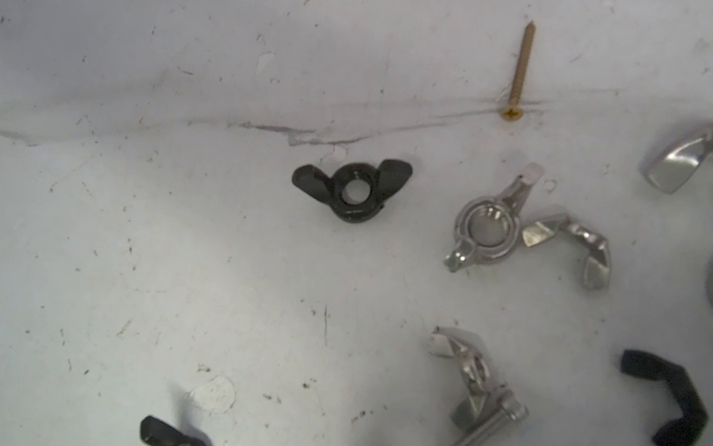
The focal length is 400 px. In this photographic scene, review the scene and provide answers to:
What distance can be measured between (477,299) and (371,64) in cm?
9.6

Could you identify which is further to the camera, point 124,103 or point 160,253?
point 124,103

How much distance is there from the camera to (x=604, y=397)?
11.6 centimetres

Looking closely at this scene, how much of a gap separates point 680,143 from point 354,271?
4.18 inches

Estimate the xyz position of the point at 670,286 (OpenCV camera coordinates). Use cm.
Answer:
(9.3, 1.8, 12.3)

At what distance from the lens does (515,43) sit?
15.8 centimetres

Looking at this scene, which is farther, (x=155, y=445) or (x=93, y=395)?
(x=93, y=395)

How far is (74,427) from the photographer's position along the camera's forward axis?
0.457 ft

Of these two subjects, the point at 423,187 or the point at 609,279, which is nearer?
the point at 609,279

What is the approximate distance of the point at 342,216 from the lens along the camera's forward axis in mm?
144

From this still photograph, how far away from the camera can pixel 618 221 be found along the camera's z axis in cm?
13.1

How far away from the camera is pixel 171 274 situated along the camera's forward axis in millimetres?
153

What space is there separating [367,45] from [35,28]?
183 millimetres

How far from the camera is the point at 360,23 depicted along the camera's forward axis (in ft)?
0.57

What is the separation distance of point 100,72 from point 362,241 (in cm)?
15.5

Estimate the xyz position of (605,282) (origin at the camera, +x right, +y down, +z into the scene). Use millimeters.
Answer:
(75, 17, 123)

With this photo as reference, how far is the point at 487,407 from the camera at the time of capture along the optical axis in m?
0.12
